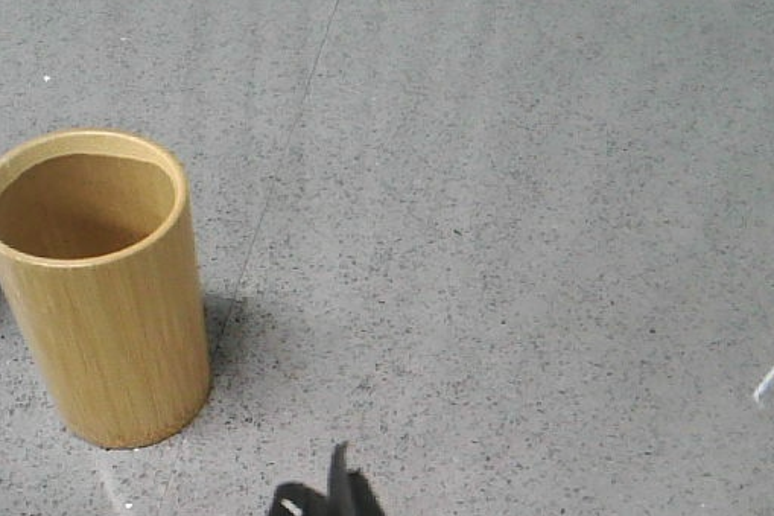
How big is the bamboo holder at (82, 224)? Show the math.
Actual span ≈ 14.7 cm
Edge pixels: (52, 134), (178, 430)
Apparent span = √((178 − 52)² + (430 − 134)²) = 322 px
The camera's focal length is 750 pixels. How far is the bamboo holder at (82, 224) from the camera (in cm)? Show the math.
Distance from the camera = focal length × actual span / apparent span = 750 × 14.7 / 322 = 34.2 cm
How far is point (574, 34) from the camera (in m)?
0.618
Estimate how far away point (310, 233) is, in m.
0.467
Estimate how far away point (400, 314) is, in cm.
42.8
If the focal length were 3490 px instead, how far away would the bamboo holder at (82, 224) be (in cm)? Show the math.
Distance from the camera = focal length × actual span / apparent span = 3490 × 14.7 / 322 = 159.3 cm
